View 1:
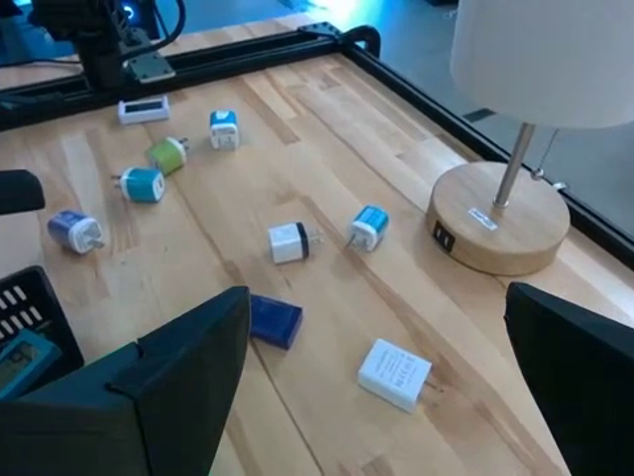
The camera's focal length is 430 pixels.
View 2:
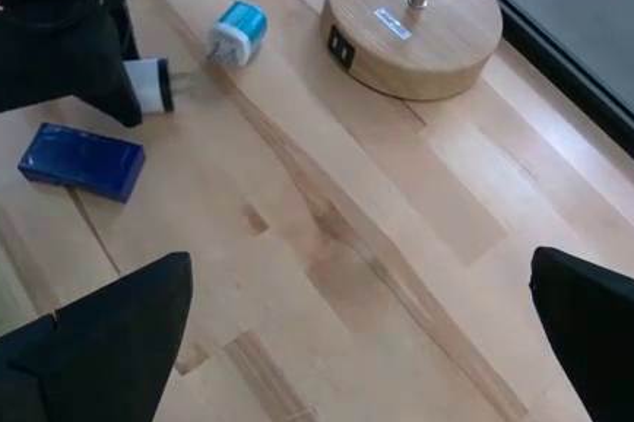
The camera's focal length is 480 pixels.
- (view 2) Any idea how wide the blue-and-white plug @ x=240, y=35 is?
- 1.4 inches
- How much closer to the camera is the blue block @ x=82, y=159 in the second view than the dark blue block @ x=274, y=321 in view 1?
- 2.9 inches
